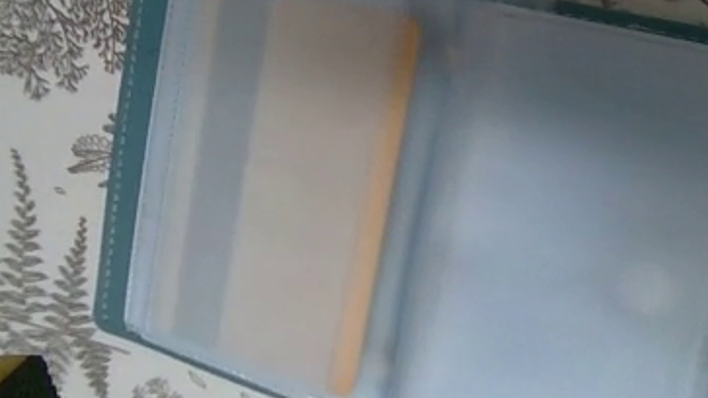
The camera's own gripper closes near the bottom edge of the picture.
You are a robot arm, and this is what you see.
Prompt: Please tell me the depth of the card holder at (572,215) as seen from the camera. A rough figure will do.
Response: 0.14 m

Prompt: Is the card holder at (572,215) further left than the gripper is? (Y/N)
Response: N

